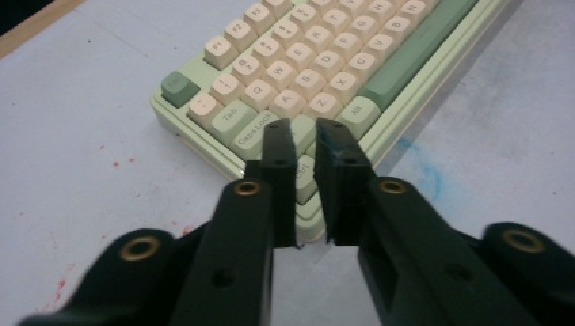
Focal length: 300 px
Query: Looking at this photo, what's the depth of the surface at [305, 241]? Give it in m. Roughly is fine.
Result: 0.16 m
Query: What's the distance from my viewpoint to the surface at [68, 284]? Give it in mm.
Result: 173 mm
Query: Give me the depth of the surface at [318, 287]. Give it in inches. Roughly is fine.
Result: 6 in
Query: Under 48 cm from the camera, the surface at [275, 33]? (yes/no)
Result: yes
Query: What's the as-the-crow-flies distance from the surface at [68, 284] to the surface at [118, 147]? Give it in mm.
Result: 95 mm
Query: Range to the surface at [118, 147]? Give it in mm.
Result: 218 mm
